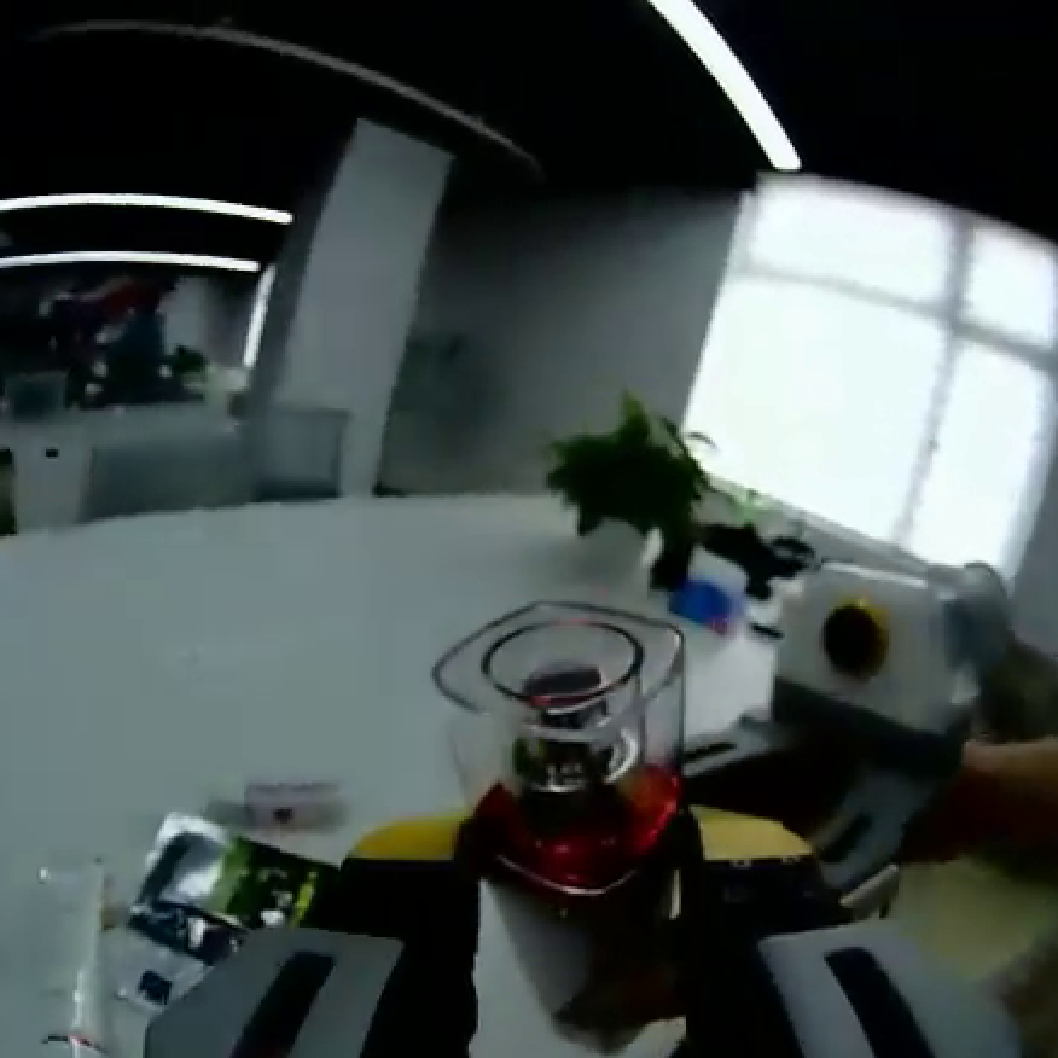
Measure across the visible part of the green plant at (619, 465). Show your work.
Real size ≈ 31.8 cm
Endpoints: (551, 457), (702, 475)
Size in pixels = √((702 − 551)² + (475 − 457)²) = 152 px
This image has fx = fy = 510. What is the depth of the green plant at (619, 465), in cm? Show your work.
Depth = focal length × real size ÷ size in pixels = 510 × 31.8 ÷ 152 = 106.7 cm
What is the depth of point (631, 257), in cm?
228.3
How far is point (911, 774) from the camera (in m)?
0.134
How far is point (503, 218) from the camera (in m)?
2.631
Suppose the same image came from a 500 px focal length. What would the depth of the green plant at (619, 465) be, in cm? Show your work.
Depth = focal length × real size ÷ size in pixels = 500 × 31.8 ÷ 152 = 104.6 cm
